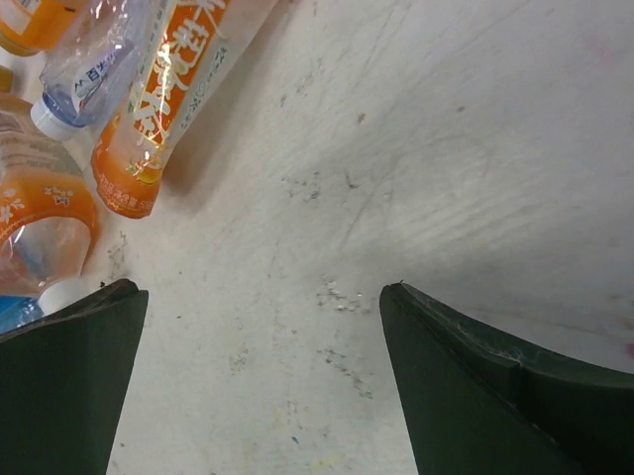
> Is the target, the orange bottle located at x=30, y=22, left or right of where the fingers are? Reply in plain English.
To grasp the orange bottle located at x=30, y=22, the jaws have to slide left.
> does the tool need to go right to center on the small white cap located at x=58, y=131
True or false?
false
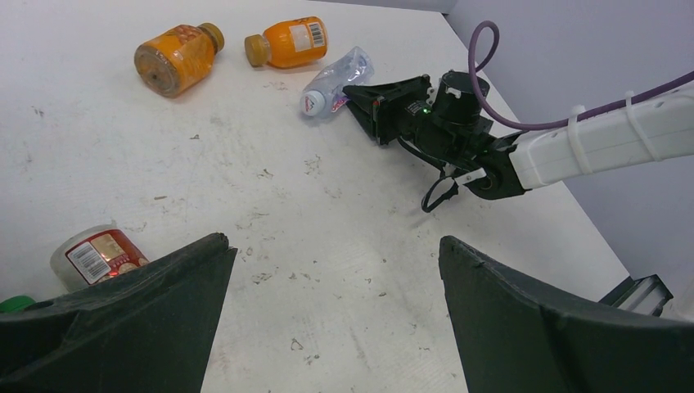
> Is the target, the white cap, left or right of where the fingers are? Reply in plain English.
To grasp the white cap, the jaws have to slide left.
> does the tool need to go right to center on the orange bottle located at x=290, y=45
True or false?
false
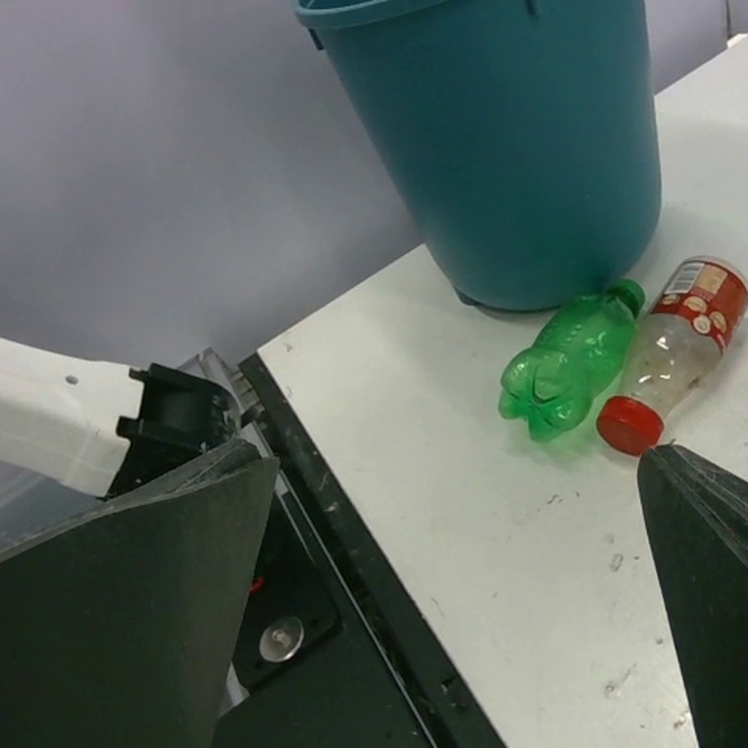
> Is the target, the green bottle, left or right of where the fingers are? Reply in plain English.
To grasp the green bottle, the jaws have to slide right.
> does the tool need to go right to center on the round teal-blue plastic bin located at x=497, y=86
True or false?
true
